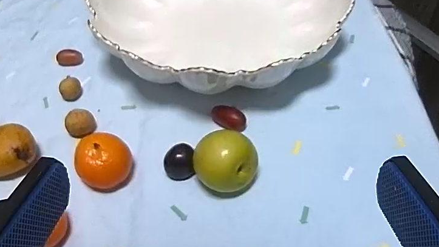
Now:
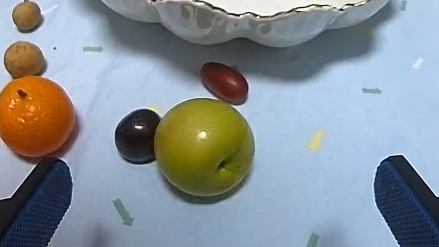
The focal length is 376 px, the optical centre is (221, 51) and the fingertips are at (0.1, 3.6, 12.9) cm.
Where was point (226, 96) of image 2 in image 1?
[231, 127]
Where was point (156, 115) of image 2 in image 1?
[189, 146]
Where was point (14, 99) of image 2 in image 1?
[91, 150]
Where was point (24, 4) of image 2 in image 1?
[67, 80]
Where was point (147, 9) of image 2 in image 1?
[171, 76]
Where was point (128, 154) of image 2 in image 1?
[174, 175]
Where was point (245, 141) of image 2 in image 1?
[251, 152]
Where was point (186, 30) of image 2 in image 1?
[199, 86]
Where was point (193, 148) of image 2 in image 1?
[221, 161]
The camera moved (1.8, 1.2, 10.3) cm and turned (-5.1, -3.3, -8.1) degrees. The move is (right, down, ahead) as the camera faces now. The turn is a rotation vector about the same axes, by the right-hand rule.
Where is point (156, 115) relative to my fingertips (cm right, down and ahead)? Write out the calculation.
Same point in image 1: (189, 146)
Lens distortion: small
Corrected for the turn = (189, 146) rotated by (5.1, 3.3, 8.1) degrees = (201, 107)
Shift in x = 201 − 156 = 45 px
Pixels from centre = 201 − 221 = -20 px
Depth = (focal length × move right − pixels from centre × move ahead) / shift = (376 × 1.8 − (-20) × 10.3) / 45 = (676.8 − (-206)) / 45 = 882.8 / 45 = 19.6 cm
Right of the camera = (x − centre x) × depth / focal length = (156 − 221) × 19.6 / 376 = -3.4 cm
Down from the camera = (y − centre y) × depth / focal length = (115 − 51) × 19.6 / 376 = 3.3 cm
From the fingertips = (right, down, depth) − fingertips = (-3.4, 3.3, 19.6) − (0.1, 3.6, 12.9) = (-3.5, -0.3, 6.7) cm
If I closed now, would that point be between the fingertips? no
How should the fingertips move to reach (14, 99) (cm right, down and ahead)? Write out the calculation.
Same point in image 1: (91, 150)
Lens distortion: too large to triangulate
Depth by eye ≈ 17.6 cm
Right of the camera ≈ -11.0 cm
Down from the camera ≈ 2.5 cm
From the fingertips = (right, down, depth) − fingertips = (-11.0, 2.5, 17.6) − (0.1, 3.6, 12.9) = (-11.1, -1.1, 4.7) cm
If I closed now, would that point be between the fingertips? no
